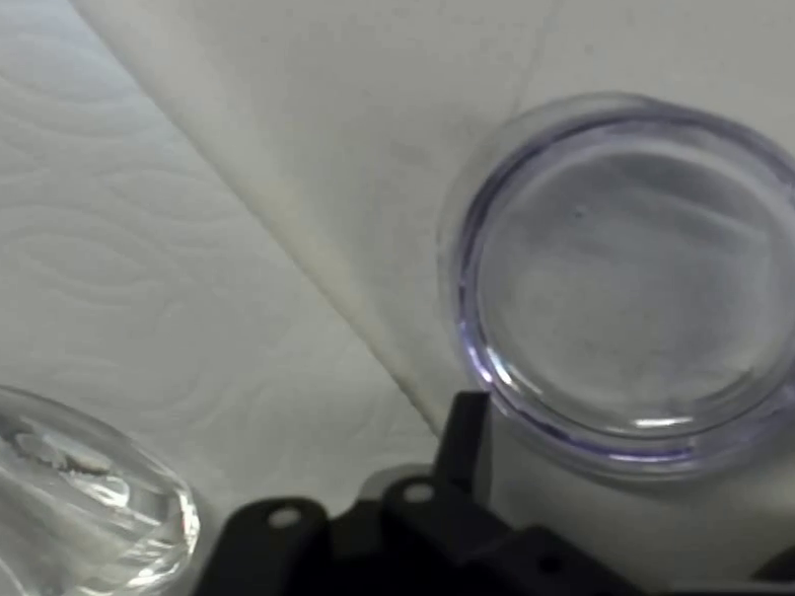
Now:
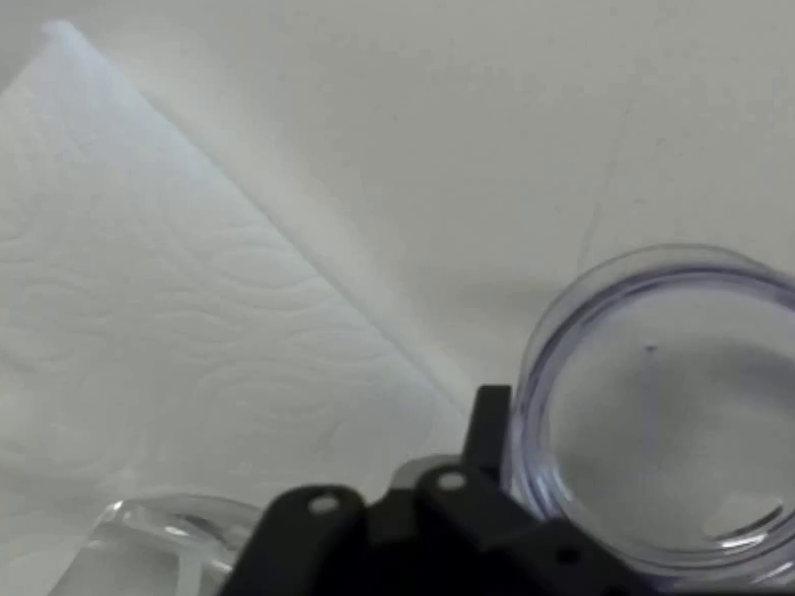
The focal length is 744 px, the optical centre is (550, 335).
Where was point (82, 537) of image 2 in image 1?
out of view
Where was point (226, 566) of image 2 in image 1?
[0, 473]
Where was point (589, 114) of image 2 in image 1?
out of view
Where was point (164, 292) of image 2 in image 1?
out of view
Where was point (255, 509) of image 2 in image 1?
[54, 402]
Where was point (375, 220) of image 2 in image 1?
[227, 25]
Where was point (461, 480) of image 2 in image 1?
on the gripper
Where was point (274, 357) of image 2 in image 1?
[77, 202]
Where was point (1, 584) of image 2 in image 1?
out of view
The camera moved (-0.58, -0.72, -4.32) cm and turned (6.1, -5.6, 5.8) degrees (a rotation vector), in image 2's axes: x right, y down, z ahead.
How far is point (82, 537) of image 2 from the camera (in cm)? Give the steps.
In image 1: out of view, so can't triangulate
Depth by eye ≈ 22.9 cm
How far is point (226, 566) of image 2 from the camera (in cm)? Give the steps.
In image 1: (0, 473)
Lens distortion: small
With the camera's turn undone = (0, 473) rotated by (-6.1, 5.6, -5.8) degrees = (111, 595)
Disparity in x = 111 − 226 = -115 px
Pixels from centre = 111 − 550 = -439 px
Depth = (focal length × move right − pixels from centre × move ahead) / disparity = (744 × (-0.58) − (-439) × (-4.32)) / (-115) = (-431.52 − 1896.48) / (-115) = -2328 / (-115) = 20.2 cm
